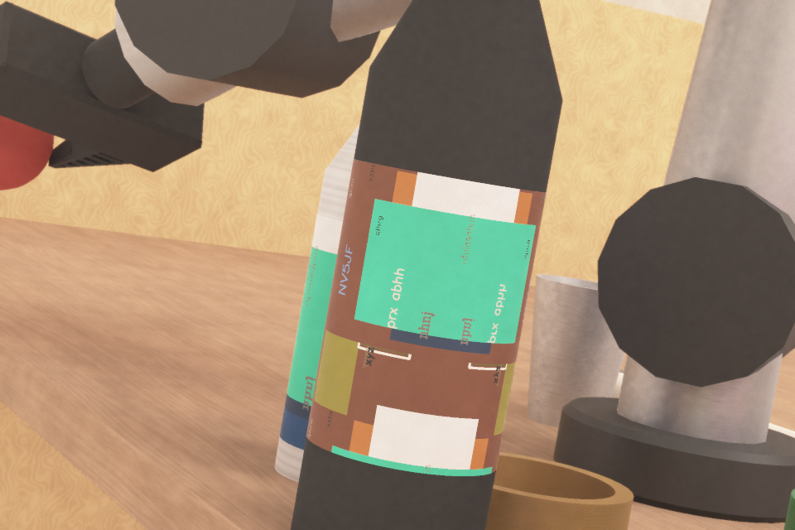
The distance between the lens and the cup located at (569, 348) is 1026 millimetres.
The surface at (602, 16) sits 2089 millimetres from the camera.
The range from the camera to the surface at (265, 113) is 1902 millimetres.
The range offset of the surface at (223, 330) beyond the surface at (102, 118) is 239 millimetres.
